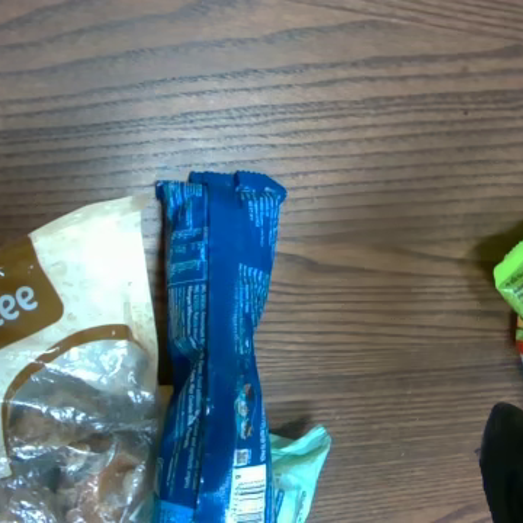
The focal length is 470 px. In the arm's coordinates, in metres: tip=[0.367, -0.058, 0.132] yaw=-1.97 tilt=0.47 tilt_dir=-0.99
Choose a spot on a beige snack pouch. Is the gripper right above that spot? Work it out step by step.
Beige snack pouch: pixel (10, 329)
Where the gripper would land: (151, 321)
Error right in the picture ≈ -0.055 m
Error up in the picture ≈ 0.002 m
Picture right, in the arm's axes = (cos(yaw), sin(yaw)) = (cos(-1.97), sin(-1.97)) = (-0.389, -0.921)
Picture up, in the arm's axes = (-sin(yaw), cos(yaw)) = (0.921, -0.389)
Move = error right × picture right + error up × picture up = -0.055 × (-0.389, -0.921) + 0.002 × (0.921, -0.389) = (0.023, 0.050) m
New position = tip + move = (0.367, -0.058) + (0.023, 0.050) = (0.390, -0.008) m
Distance to move = √(0.023² + 0.050²) = 0.055 m
Lined up (within 0.02 m)? 0.055 ≥ 0.02, so no
